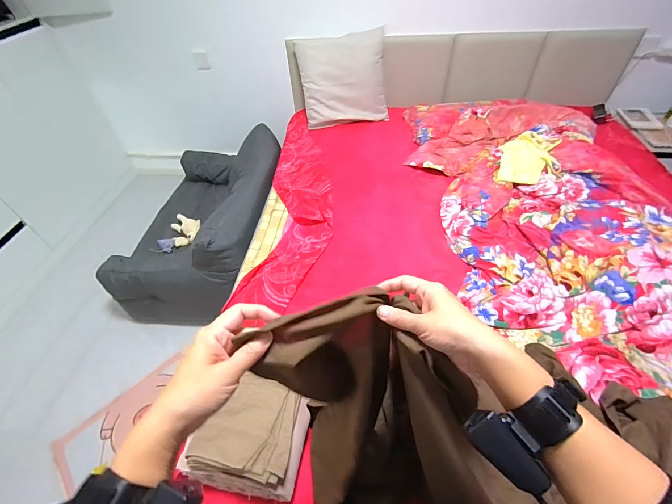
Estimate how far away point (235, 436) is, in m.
0.650
